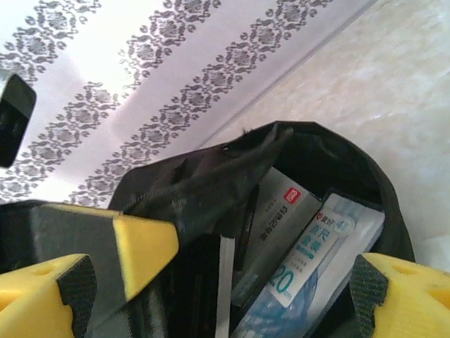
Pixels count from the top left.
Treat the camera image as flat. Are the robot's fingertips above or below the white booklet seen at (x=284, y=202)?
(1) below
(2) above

1

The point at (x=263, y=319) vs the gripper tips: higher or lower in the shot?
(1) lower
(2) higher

1

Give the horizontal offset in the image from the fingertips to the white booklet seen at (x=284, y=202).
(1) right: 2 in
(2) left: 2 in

1

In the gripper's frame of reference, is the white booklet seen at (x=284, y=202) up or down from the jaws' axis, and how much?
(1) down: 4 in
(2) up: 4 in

1

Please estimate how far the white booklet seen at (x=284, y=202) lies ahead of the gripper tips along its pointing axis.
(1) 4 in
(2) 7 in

2

